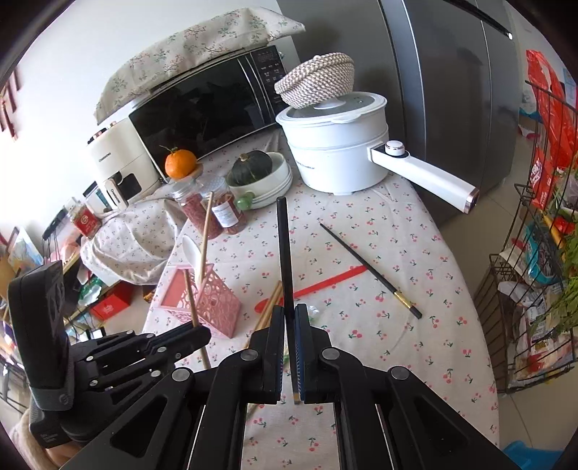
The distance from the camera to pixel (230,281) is 39.4 cm.
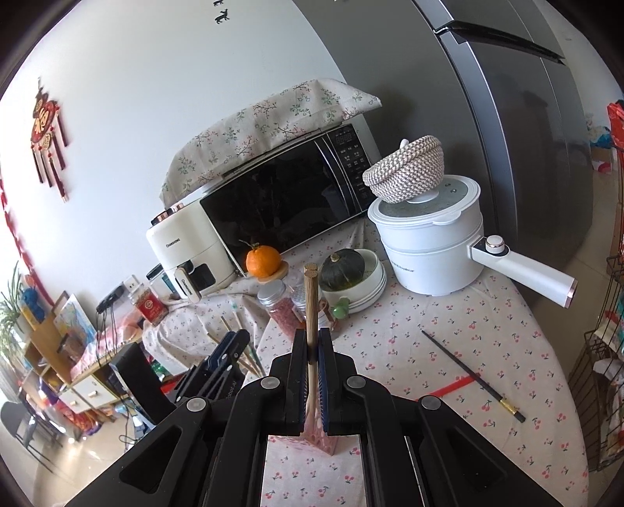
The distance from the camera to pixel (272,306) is 45.0 cm.
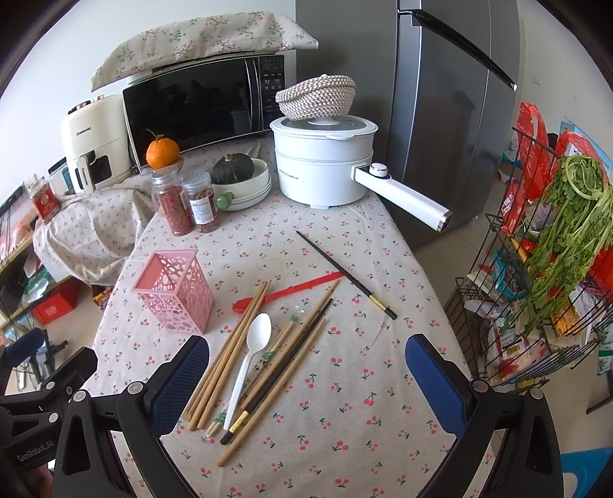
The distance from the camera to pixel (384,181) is 39.5 cm.
